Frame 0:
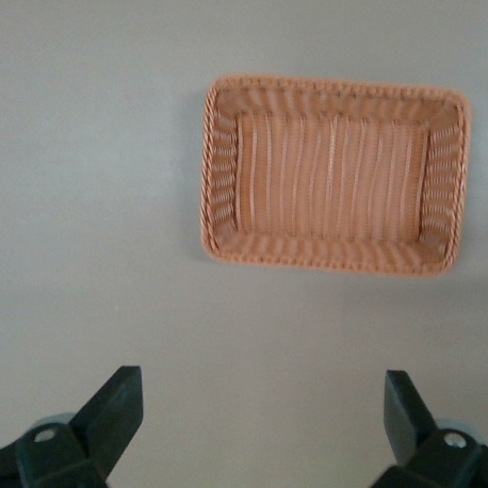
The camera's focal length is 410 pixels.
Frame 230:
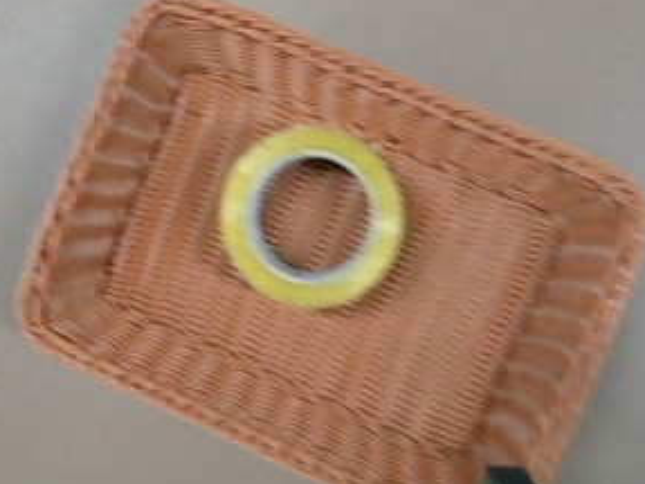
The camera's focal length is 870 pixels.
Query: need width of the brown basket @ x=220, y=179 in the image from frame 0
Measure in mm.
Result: 245 millimetres
